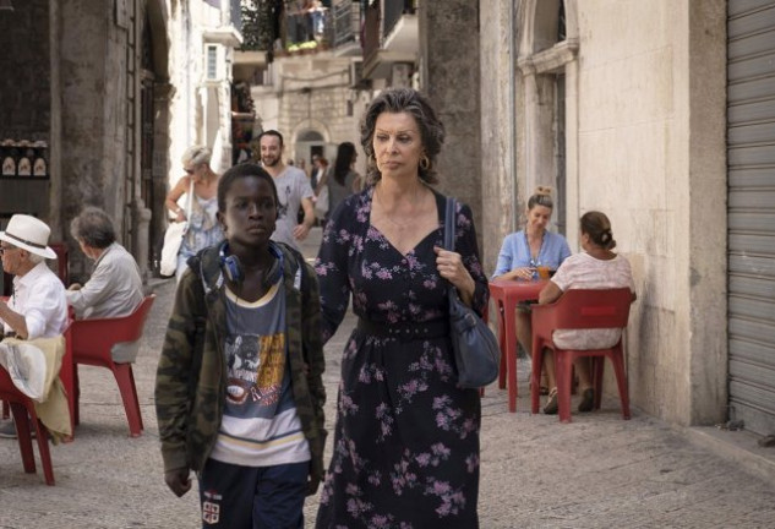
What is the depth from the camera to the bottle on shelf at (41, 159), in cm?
1485.2
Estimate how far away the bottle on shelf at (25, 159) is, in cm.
1471.9
